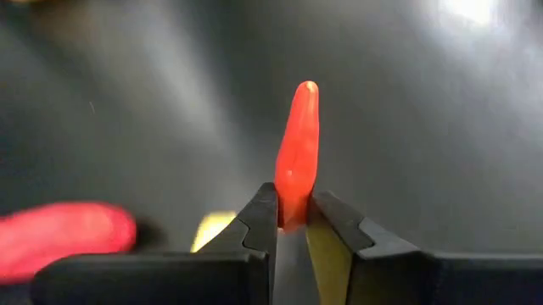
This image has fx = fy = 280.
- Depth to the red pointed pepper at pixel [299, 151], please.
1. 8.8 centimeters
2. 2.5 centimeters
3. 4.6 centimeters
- 1. 8.8 centimeters
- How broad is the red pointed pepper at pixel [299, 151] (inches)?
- 0.5 inches
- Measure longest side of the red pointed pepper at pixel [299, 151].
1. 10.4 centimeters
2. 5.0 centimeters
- 2. 5.0 centimeters
